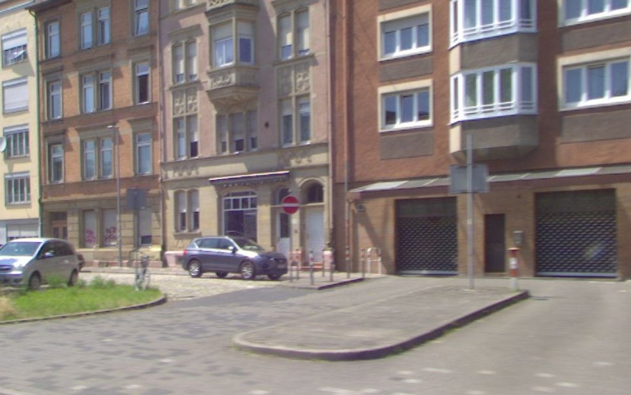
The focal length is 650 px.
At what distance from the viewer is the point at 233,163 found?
98.4ft

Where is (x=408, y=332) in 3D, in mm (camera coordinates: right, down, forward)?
(1411, 1988, 10019)

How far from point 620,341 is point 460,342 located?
2.32 meters

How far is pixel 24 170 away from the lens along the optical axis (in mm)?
37604

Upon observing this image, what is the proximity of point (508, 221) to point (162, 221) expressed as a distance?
55.6ft

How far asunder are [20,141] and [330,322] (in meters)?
33.2

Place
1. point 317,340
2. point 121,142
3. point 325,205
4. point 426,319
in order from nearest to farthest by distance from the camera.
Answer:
point 317,340, point 426,319, point 325,205, point 121,142

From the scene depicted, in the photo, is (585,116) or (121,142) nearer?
(585,116)

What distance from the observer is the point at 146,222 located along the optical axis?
109 feet

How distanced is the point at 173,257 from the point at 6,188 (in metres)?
14.2

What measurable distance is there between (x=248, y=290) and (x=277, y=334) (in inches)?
414

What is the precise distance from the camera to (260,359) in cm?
834

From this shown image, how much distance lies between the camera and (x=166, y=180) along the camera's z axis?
106 ft

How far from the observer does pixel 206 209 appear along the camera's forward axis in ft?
101

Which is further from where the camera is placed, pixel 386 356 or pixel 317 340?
pixel 317 340

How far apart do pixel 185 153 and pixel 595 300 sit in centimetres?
2103

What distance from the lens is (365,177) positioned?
86.3 feet

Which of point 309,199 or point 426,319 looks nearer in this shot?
point 426,319

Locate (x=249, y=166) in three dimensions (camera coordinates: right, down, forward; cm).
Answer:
(-307, -132, 2948)

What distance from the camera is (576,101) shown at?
23211mm

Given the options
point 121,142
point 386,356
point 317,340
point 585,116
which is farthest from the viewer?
point 121,142

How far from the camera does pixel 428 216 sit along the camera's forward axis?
25.4 m

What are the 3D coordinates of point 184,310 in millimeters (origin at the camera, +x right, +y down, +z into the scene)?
(-3026, 2484, 14478)
